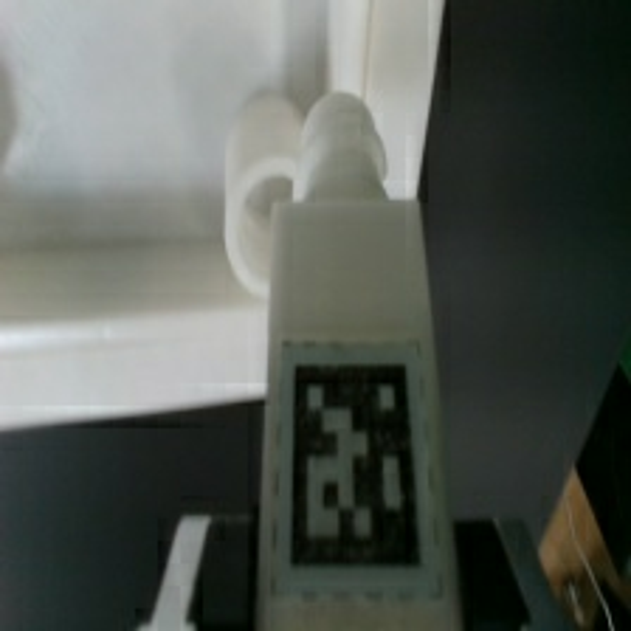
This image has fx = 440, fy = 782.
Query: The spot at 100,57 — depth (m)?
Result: 0.140
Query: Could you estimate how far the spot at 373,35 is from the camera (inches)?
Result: 4.9
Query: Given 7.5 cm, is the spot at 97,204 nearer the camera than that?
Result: No.
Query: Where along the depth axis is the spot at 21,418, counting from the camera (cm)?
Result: 15.4
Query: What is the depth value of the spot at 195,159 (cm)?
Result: 15.6
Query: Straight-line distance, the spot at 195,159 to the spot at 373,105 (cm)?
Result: 6.4
